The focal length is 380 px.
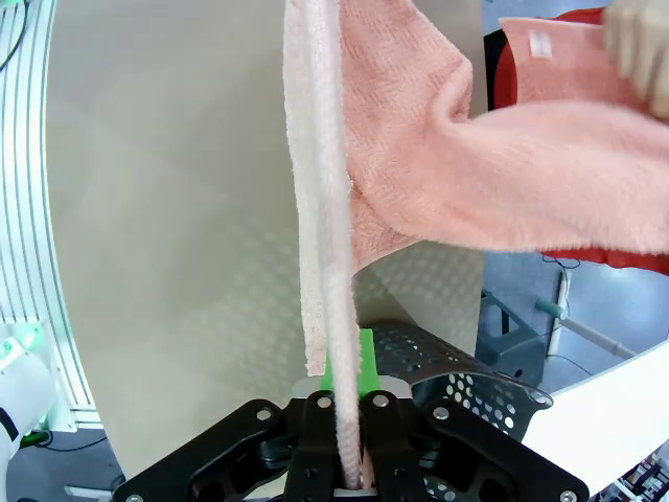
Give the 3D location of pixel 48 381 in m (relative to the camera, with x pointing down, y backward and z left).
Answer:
(0.229, -0.532, 0.533)

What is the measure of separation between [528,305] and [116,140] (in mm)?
1901

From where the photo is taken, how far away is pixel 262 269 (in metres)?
0.47

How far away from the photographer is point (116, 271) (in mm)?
421

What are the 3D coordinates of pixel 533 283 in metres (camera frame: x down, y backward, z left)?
(0.131, -1.738, -1.008)

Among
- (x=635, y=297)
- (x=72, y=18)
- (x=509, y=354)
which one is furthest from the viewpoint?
(x=635, y=297)

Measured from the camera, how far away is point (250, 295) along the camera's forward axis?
470 mm

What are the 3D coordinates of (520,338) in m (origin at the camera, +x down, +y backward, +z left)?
(0.291, -1.240, -0.671)

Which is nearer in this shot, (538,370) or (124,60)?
(124,60)

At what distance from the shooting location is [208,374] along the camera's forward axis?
18.94 inches

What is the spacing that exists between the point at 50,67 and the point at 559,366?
2.39 meters

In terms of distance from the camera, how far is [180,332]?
1.504ft

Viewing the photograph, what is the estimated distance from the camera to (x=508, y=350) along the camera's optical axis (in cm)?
119.4

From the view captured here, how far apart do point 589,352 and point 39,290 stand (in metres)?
2.53

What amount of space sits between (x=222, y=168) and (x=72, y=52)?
0.862 ft

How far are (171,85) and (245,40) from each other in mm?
103

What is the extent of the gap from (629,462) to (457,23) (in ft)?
4.93

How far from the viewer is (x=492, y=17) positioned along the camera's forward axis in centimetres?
133.0

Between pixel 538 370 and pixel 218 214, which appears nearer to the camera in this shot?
pixel 218 214

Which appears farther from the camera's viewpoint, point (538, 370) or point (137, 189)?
point (538, 370)

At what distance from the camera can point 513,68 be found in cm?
44.0

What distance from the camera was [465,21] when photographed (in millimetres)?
446

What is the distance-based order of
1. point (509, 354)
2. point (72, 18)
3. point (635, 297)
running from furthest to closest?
1. point (635, 297)
2. point (509, 354)
3. point (72, 18)
